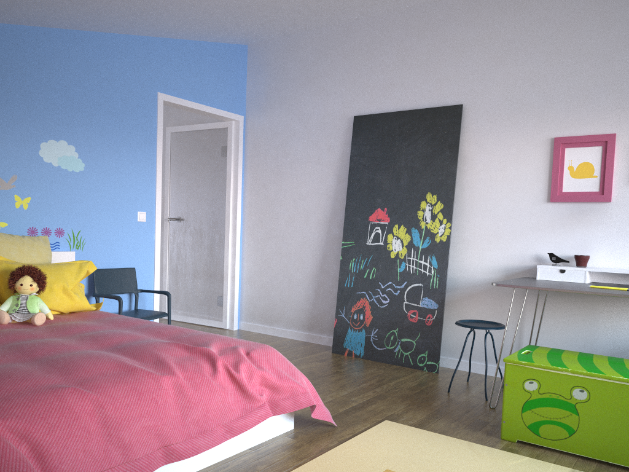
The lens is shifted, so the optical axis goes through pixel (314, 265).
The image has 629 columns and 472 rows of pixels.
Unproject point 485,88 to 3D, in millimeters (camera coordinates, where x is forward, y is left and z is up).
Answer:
(4007, -1260, 1304)

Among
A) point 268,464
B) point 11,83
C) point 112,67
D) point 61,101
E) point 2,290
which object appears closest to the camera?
point 268,464

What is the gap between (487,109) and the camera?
4.00 m

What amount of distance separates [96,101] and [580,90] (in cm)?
345

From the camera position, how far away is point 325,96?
484 centimetres

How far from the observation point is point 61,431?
5.77ft

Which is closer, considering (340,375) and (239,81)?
(340,375)

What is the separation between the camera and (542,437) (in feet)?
8.67

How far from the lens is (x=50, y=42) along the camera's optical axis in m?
3.79

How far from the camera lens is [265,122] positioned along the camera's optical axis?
17.2ft

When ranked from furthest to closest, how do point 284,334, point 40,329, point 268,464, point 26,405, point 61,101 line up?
point 284,334 → point 61,101 → point 40,329 → point 268,464 → point 26,405

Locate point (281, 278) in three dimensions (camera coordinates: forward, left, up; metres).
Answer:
(5.20, 0.32, -0.12)

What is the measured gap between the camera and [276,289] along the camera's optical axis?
524 centimetres

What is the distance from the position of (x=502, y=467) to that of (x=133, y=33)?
3979 mm

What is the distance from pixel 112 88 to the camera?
13.8 feet

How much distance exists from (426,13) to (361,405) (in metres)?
3.04

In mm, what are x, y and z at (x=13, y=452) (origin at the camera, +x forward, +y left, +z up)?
(1601, 885, -549)

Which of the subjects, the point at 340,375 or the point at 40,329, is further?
the point at 340,375

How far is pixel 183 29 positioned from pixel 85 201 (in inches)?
61.7

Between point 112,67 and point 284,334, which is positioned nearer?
point 112,67

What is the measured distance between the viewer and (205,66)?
4.94m

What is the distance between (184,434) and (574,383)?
70.1 inches

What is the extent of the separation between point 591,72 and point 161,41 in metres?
3.30
